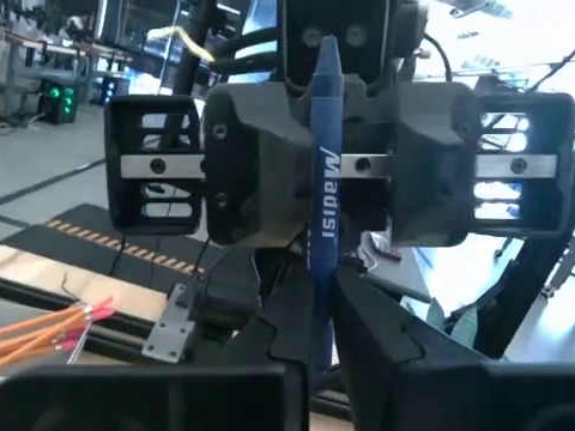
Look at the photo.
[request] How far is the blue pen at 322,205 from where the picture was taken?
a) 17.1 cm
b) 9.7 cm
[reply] b
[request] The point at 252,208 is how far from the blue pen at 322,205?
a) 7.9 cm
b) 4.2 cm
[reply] b
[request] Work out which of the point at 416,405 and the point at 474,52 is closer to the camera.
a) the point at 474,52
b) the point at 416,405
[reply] b
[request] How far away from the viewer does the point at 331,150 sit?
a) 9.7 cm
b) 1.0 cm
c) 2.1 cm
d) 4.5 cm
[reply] a
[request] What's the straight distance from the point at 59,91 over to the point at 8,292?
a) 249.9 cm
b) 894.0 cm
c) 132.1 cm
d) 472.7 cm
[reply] d
